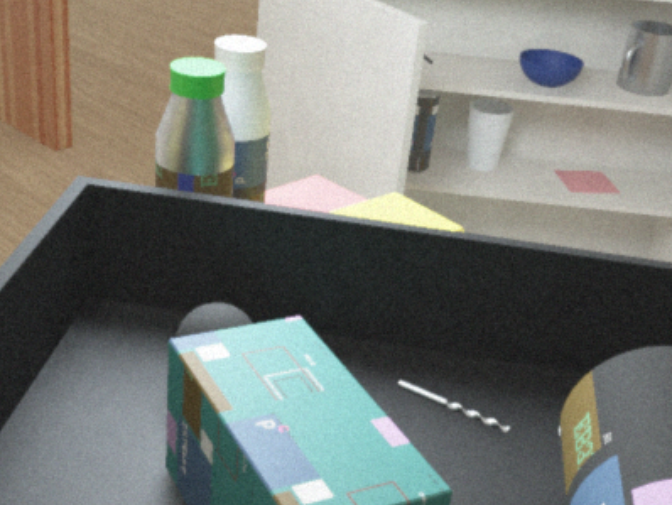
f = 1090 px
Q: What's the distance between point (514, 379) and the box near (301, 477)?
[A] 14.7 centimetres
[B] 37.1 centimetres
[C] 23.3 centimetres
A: C
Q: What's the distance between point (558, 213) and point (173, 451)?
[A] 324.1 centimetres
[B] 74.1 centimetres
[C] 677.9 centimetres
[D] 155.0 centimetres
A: D
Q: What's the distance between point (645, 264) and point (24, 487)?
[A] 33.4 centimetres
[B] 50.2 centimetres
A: A
